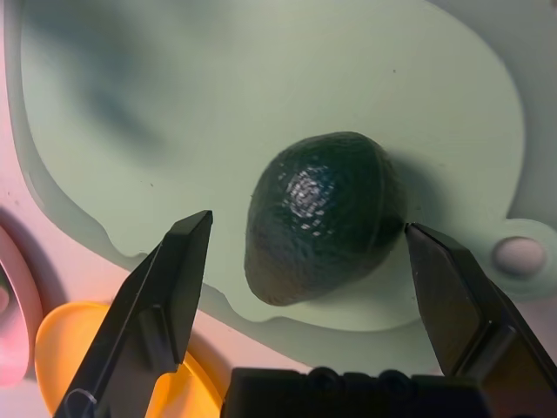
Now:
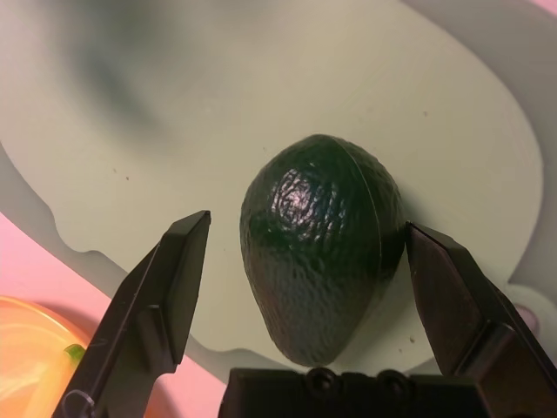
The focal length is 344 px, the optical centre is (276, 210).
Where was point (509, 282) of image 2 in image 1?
[508, 217]
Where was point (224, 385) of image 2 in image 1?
[268, 350]
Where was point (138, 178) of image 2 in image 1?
[160, 183]
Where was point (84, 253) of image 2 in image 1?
[133, 257]
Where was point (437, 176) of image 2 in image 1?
[418, 128]
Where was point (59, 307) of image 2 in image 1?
hidden
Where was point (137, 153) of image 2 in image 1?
[154, 162]
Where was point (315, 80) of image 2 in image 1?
[289, 61]
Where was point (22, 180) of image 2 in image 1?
[72, 203]
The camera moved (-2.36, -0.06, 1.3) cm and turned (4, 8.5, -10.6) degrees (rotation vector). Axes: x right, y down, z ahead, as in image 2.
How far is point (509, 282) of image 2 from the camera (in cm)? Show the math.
In image 1: (508, 217)
Lens distortion: small
Corrected for the turn = (508, 217) rotated by (-4, -8.5, 10.6) degrees = (435, 274)
Parallax in x = 435 − 509 = -74 px
Pixels from centre = 435 − 276 = 159 px
Depth = (focal length × move right − pixels from centre × move ahead) ÷ parallax = (344 × (-2.36) − 159 × 1.3) ÷ (-74) = (-811.84 − 206.7) ÷ (-74) = -1018.54 ÷ (-74) = 13.8 cm
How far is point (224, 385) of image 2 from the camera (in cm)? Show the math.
In image 1: (268, 350)
Lens distortion: small
Corrected for the turn = (268, 350) rotated by (-4, -8.5, 10.6) degrees = (186, 373)
Parallax in x = 186 − 224 = -38 px
Pixels from centre = 186 − 276 = -90 px
Depth = (focal length × move right − pixels from centre × move ahead) ÷ parallax = (344 × (-2.36) − (-90) × 1.3) ÷ (-38) = (-811.84 − (-117)) ÷ (-38) = -694.84 ÷ (-38) = 18.3 cm
